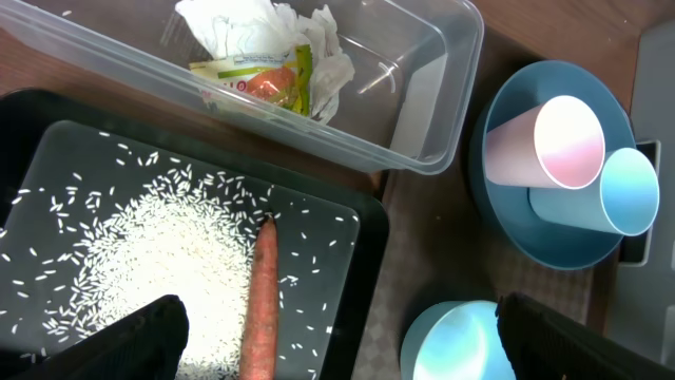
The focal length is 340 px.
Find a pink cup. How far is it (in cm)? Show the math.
Location: (563, 148)
Edge pixels: (543, 187), (546, 102)
Size in the image = sqrt((546 - 543)**2 + (187 - 102)**2) = 85 px
Real size ~ 6.8 cm
Depth = focal length * real size / size in the image = 340 * 6.8 / 85 = 27.2 cm
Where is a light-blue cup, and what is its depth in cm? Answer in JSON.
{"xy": [613, 207], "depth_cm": 31.5}
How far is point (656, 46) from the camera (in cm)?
42.9
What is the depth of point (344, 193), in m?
0.290
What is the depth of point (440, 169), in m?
0.228
